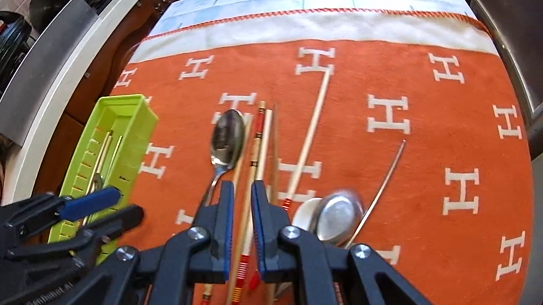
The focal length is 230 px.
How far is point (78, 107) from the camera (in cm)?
40.1
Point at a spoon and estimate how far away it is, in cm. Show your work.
Location: (225, 146)
Edges: (210, 156), (236, 162)
Size in pixels = √((236 − 210)² + (162 − 156)²) = 27 px
Real size ≈ 2.8 cm
Distance = focal length × real size / size in pixels = 230 × 2.8 / 27 = 23.9 cm
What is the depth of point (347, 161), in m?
0.198
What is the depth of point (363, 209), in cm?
16.9
